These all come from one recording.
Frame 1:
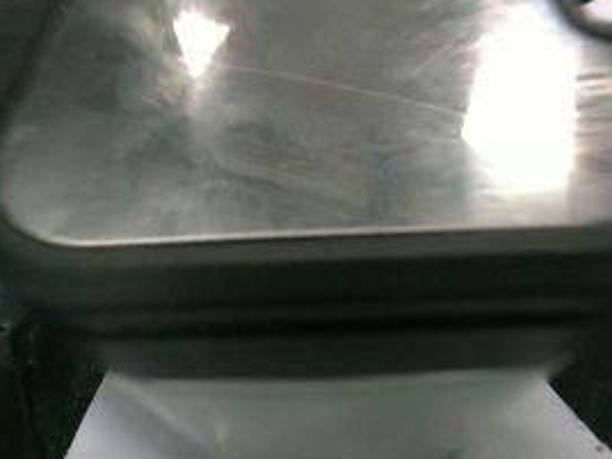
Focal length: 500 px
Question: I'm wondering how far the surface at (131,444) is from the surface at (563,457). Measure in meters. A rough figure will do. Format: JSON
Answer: {"answer_m": 0.10}

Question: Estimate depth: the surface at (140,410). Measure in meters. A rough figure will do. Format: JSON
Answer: {"answer_m": 0.12}

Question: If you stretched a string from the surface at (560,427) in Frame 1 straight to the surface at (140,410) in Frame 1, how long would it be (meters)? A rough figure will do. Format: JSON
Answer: {"answer_m": 0.10}

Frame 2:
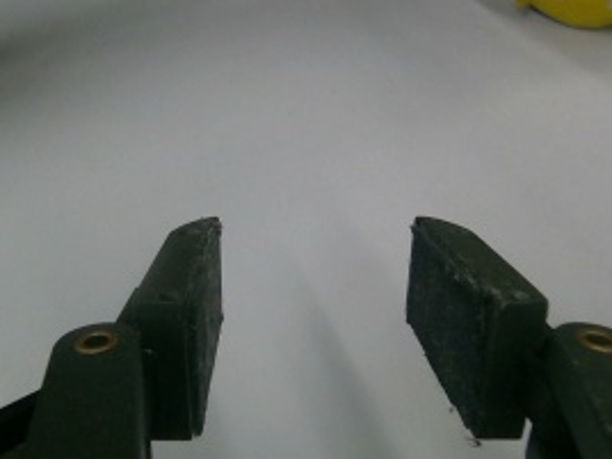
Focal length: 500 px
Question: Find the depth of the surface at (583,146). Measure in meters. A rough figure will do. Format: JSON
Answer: {"answer_m": 0.19}

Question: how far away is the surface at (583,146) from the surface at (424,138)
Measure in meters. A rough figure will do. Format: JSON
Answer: {"answer_m": 0.06}

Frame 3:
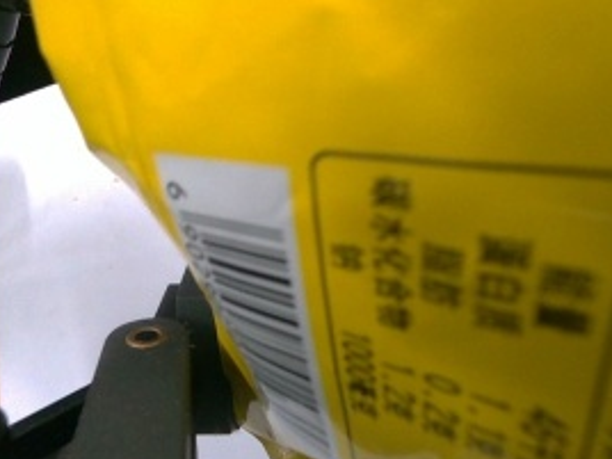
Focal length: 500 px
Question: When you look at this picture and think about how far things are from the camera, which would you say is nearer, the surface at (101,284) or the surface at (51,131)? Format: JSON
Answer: {"answer": "surface at (101,284)"}

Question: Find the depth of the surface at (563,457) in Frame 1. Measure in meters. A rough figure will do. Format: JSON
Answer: {"answer_m": 0.11}

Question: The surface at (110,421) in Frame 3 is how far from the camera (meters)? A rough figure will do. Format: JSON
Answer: {"answer_m": 0.06}

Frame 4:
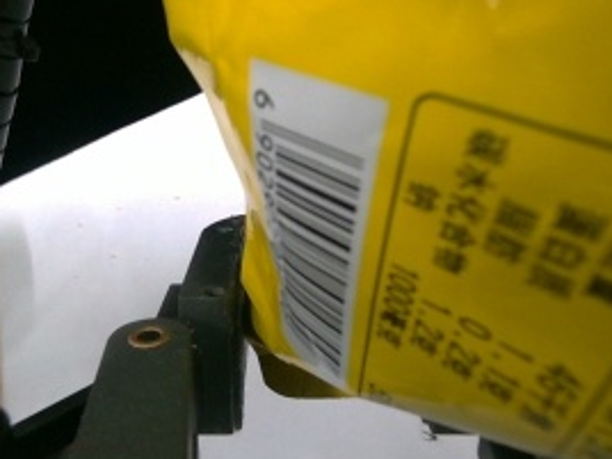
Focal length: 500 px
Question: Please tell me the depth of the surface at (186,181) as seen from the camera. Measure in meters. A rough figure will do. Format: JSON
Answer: {"answer_m": 0.32}

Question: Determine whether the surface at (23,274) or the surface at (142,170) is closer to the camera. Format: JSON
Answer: {"answer": "surface at (23,274)"}

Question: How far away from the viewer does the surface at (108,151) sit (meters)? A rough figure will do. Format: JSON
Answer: {"answer_m": 0.36}

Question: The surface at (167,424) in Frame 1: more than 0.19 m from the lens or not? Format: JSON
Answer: {"answer": false}

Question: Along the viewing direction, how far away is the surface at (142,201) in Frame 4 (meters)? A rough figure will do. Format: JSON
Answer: {"answer_m": 0.31}

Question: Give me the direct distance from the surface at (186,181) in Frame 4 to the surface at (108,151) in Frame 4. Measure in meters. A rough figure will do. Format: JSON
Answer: {"answer_m": 0.08}

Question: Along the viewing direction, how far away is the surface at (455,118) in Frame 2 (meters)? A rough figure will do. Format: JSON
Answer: {"answer_m": 0.21}

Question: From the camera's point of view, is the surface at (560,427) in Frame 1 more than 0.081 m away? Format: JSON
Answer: {"answer": true}

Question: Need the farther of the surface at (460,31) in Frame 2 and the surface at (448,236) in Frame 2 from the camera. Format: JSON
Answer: {"answer": "surface at (460,31) in Frame 2"}

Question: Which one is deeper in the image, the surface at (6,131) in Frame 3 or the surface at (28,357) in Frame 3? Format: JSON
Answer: {"answer": "surface at (6,131) in Frame 3"}

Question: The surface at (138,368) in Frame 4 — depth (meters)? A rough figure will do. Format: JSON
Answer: {"answer_m": 0.07}

